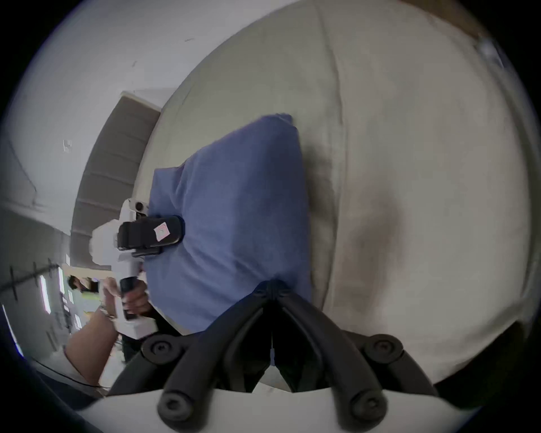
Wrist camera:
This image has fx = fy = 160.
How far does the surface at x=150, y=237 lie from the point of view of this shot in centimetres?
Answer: About 14.9cm.
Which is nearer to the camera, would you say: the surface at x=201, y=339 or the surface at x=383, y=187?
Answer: The surface at x=201, y=339.
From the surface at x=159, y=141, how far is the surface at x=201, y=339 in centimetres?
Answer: About 64.8cm.
